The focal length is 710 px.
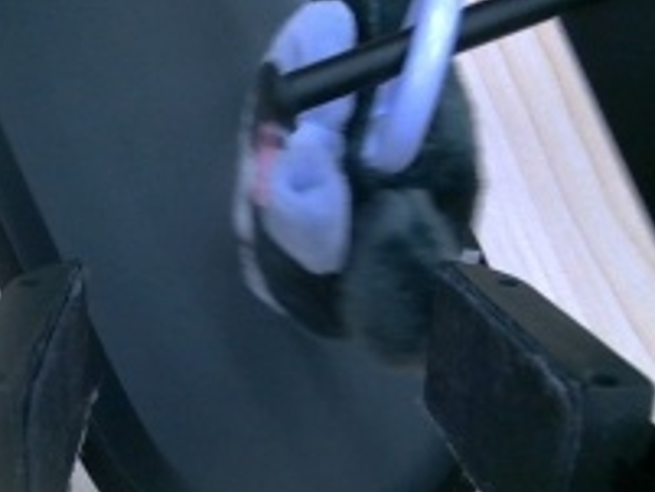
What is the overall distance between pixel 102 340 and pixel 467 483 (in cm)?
14.0

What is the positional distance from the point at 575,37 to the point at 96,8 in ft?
0.698

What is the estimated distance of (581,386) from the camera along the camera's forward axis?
71mm

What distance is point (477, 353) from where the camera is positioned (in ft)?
0.292

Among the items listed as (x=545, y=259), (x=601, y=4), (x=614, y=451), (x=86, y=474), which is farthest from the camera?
(x=545, y=259)

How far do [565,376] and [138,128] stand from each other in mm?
221

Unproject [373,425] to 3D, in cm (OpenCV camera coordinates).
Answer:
(1.6, 6.6, 26.6)

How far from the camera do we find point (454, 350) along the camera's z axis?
95mm

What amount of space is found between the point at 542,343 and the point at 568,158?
217 millimetres

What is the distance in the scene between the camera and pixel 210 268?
0.264 metres

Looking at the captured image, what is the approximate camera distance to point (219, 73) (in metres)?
0.268

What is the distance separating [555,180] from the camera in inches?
11.05

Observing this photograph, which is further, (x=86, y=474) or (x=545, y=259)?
(x=545, y=259)

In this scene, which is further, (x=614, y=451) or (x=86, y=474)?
(x=86, y=474)

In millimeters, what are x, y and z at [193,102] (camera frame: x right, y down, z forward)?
(-51, -54, 266)

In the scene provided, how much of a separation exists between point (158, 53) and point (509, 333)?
0.219m

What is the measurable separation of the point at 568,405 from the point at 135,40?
23.6 cm

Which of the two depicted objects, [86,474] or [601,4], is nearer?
[601,4]

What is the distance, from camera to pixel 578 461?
72mm

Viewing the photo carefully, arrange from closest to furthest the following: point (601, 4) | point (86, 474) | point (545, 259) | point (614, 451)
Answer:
point (614, 451)
point (601, 4)
point (86, 474)
point (545, 259)

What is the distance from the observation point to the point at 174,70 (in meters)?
0.266

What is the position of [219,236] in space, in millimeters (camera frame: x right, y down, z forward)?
(-41, -4, 265)

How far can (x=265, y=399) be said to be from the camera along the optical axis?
10.35 inches
